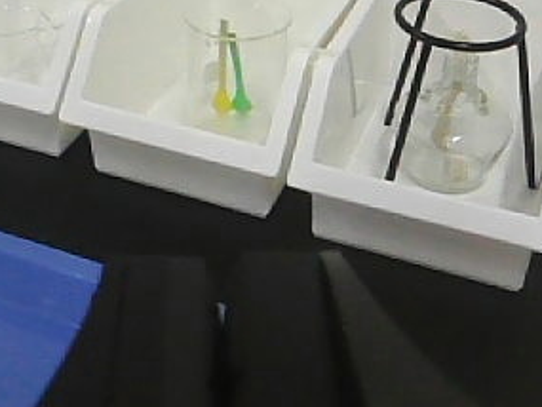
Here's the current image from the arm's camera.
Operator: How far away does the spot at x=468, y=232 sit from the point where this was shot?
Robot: 21.2 inches.
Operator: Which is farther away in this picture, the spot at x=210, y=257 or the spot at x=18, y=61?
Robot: The spot at x=18, y=61.
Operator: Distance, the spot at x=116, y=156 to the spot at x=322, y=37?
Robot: 6.4 inches.
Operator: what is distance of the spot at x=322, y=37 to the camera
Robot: 23.2 inches.
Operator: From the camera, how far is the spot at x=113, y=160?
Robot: 25.1 inches.
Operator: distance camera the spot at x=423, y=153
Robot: 24.7 inches.
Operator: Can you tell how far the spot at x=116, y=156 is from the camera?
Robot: 24.9 inches.
